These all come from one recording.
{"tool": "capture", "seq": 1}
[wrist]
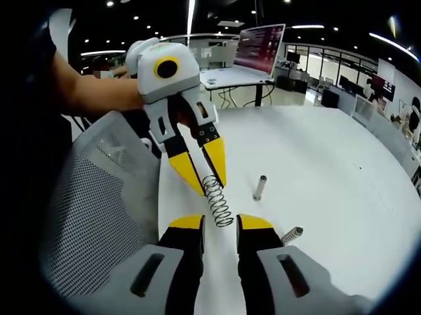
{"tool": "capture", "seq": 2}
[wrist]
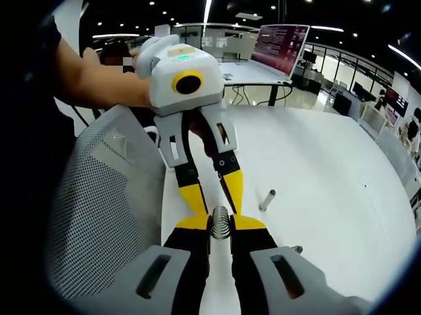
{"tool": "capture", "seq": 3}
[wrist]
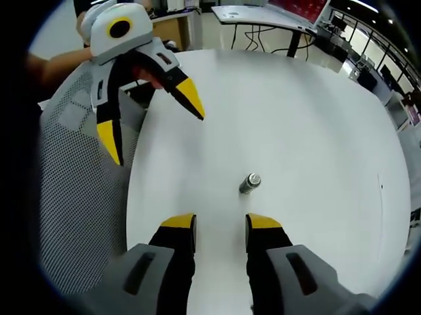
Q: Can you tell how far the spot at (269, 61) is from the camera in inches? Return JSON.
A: {"estimate_in": 12.8}
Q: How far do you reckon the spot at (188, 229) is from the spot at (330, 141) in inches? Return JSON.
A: {"estimate_in": 11.3}
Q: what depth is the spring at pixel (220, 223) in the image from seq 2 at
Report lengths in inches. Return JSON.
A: {"estimate_in": 4.1}
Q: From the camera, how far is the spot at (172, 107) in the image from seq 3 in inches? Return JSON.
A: {"estimate_in": 9.8}
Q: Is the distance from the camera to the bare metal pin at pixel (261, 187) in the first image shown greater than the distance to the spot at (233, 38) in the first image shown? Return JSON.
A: {"estimate": false}
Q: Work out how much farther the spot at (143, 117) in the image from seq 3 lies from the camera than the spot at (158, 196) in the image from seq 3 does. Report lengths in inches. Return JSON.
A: {"estimate_in": 2.7}
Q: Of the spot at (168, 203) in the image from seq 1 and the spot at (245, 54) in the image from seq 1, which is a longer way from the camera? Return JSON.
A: {"estimate": "spot at (245, 54) in the image from seq 1"}
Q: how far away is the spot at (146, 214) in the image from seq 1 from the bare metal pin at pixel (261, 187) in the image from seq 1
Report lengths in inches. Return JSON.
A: {"estimate_in": 8.7}
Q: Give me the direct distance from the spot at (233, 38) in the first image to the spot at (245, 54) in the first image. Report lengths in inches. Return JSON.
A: {"estimate_in": 198.8}
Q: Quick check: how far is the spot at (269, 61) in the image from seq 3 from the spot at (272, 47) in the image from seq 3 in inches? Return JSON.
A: {"estimate_in": 95.9}
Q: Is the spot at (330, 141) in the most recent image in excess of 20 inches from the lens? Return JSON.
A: {"estimate": false}
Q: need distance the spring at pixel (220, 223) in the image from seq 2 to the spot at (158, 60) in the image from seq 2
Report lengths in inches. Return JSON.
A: {"estimate_in": 5.9}
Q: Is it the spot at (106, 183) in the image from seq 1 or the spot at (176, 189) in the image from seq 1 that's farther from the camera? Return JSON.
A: {"estimate": "spot at (176, 189) in the image from seq 1"}
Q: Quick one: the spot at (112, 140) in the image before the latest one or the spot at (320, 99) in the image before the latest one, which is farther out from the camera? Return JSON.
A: {"estimate": "spot at (320, 99) in the image before the latest one"}
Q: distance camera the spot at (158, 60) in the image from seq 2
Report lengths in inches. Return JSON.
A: {"estimate_in": 3.7}
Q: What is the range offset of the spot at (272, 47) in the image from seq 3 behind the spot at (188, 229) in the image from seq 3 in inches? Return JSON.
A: {"estimate_in": 68.7}
